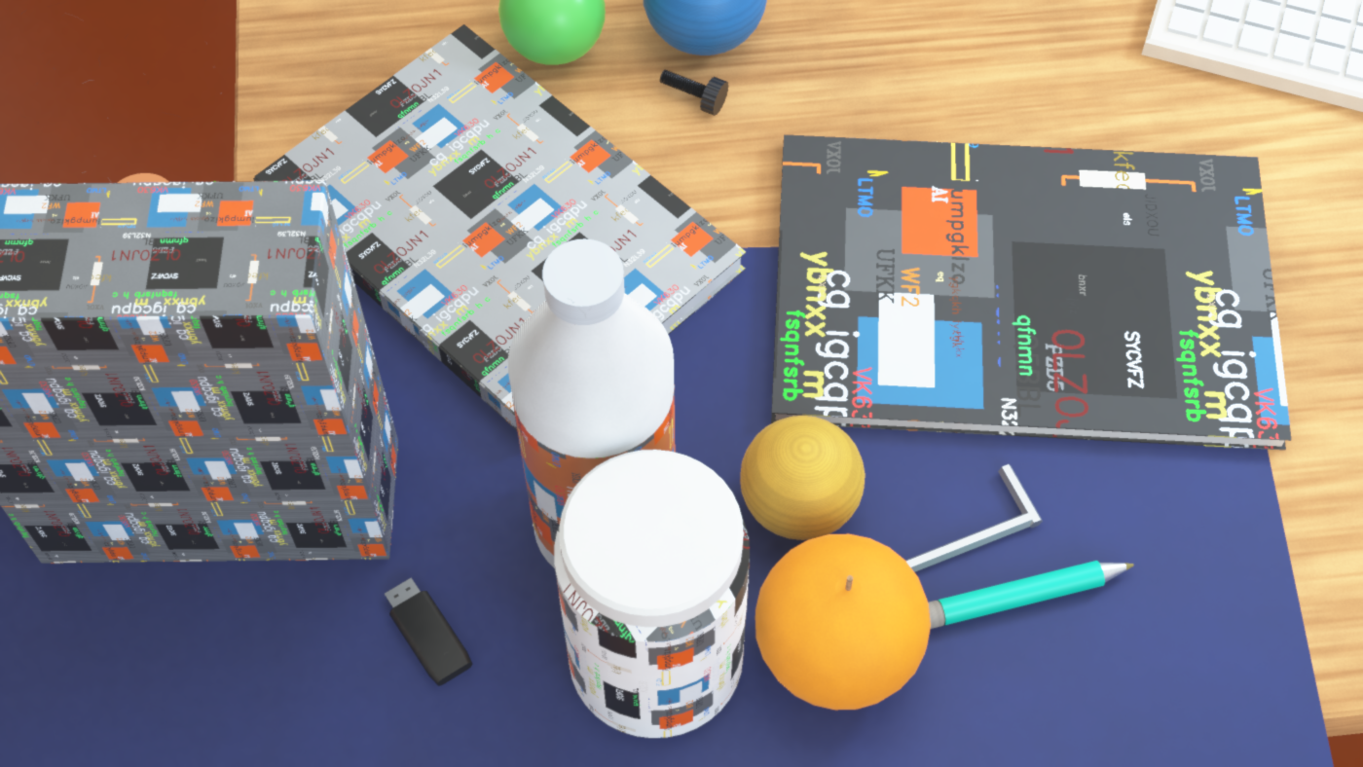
Camera distance of the plug located at (x=427, y=633)? Answer in cm. A rough figure will do. Use a full sentence.
=> From the viewpoint of this photo, the plug located at (x=427, y=633) is 83 centimetres away.
Camera distance of pixel (x=619, y=402)? Answer in cm. A rough figure will do. Use a full sentence.
=> From the viewpoint of this photo, pixel (x=619, y=402) is 72 centimetres away.
Camera distance of the box located at (x=188, y=376)? Answer in cm. A rough figure will do. Use a full sentence.
=> From the viewpoint of this photo, the box located at (x=188, y=376) is 72 centimetres away.
Camera distance of the ball located at (x=802, y=477)? Answer in cm. A rough figure will do. Use a full sentence.
=> From the viewpoint of this photo, the ball located at (x=802, y=477) is 82 centimetres away.
Camera distance of the hex key located at (x=986, y=533)? Answer in cm. A rough figure will do. Use a full sentence.
=> From the viewpoint of this photo, the hex key located at (x=986, y=533) is 86 centimetres away.
Camera distance of pixel (x=226, y=124)? Answer in cm. A rough figure will do. Use a full sentence.
=> From the viewpoint of this photo, pixel (x=226, y=124) is 191 centimetres away.
Give me the depth of pixel (x=250, y=172). Answer in cm. A rough figure will do. Use a full sentence.
=> The z-distance from the camera to pixel (x=250, y=172) is 97 centimetres.
